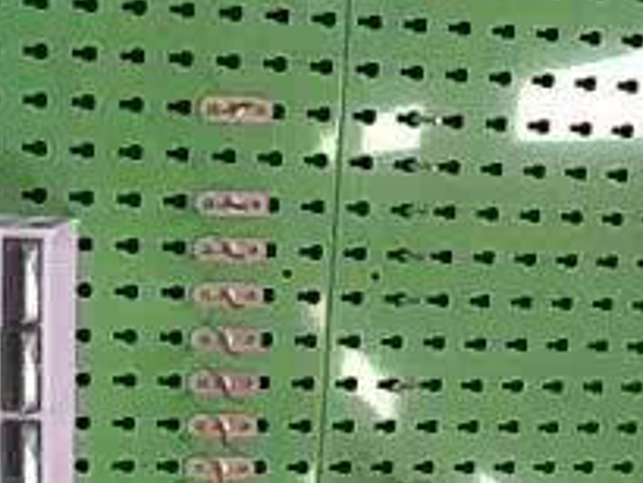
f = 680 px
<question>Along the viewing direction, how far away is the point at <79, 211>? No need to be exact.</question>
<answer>~692 mm</answer>
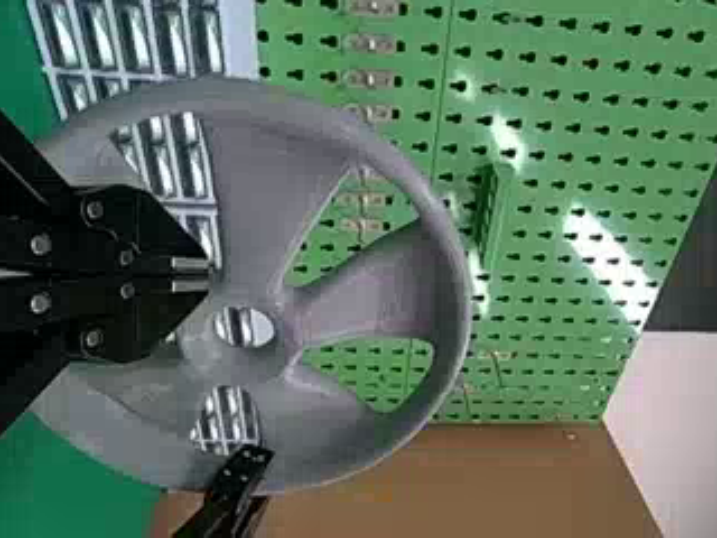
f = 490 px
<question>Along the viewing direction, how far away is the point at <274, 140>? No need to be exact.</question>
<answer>~269 mm</answer>
